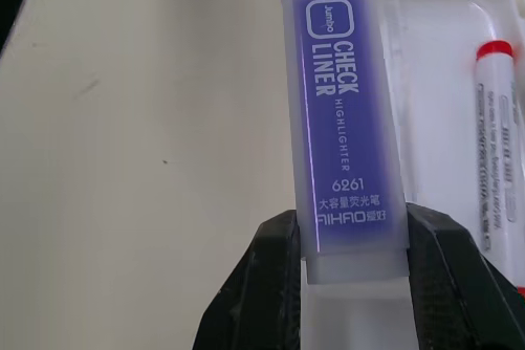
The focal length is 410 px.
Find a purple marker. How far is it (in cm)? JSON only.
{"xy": [350, 201], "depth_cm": 9.2}
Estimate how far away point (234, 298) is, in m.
0.068
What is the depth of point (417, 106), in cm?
18.2
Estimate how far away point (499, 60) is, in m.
0.173
